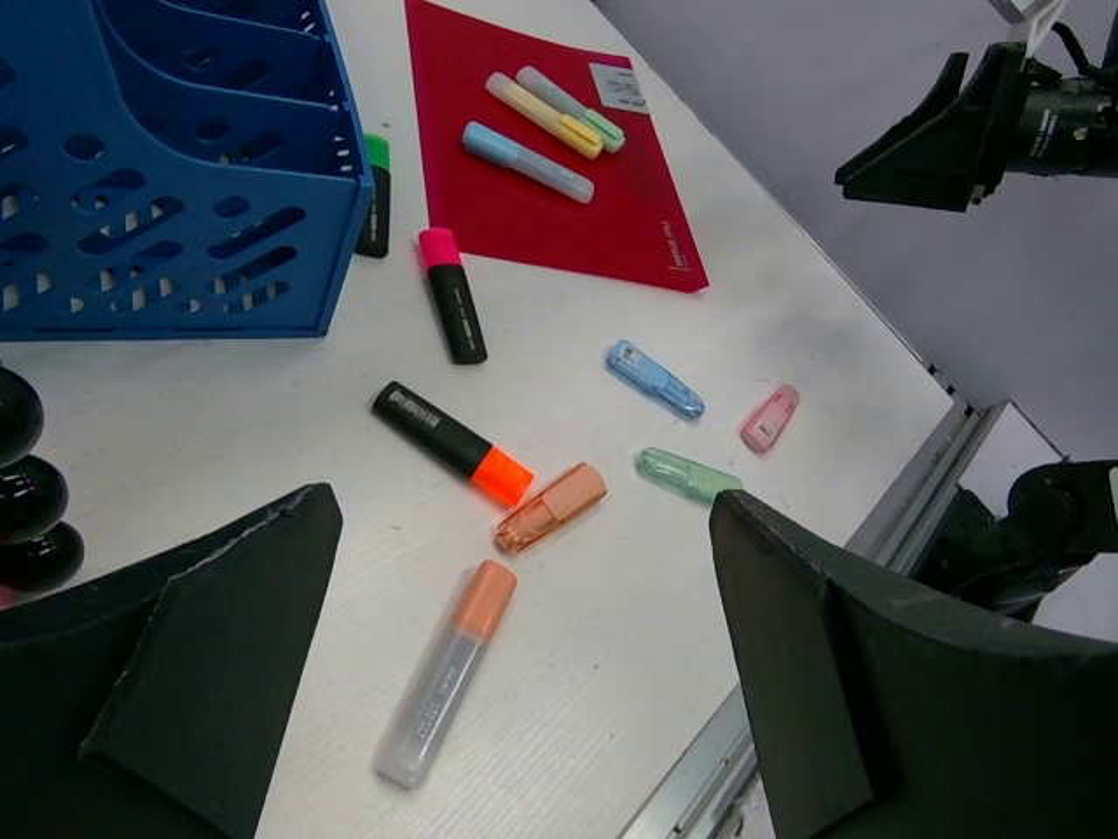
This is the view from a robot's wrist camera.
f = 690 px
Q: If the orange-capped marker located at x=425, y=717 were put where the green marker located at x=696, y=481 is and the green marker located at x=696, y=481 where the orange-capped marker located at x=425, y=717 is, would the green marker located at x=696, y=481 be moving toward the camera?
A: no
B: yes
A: B
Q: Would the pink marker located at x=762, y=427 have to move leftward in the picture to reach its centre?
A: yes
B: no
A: A
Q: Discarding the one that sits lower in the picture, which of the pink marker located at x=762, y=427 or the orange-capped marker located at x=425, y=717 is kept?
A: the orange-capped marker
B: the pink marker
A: B
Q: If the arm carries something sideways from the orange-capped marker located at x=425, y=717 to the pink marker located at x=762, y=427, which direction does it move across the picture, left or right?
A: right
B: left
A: A
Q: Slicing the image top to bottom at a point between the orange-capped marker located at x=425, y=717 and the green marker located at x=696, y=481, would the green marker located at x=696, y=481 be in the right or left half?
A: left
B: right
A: B
